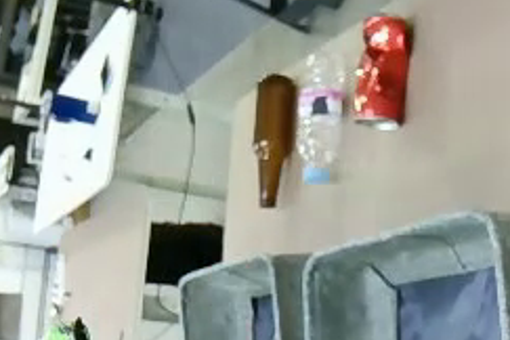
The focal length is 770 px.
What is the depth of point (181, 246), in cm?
231.8
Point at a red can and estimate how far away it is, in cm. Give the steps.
Position in the image: (385, 70)
Endpoints: (377, 126), (388, 16)
Size in the image = √((388 − 377)² + (126 − 16)²) = 111 px
Physical size ≈ 12.8 cm
Depth = focal length × physical size / size in the image = 770 × 12.8 / 111 = 88.8 cm
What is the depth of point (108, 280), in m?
2.195
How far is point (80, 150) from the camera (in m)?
2.158
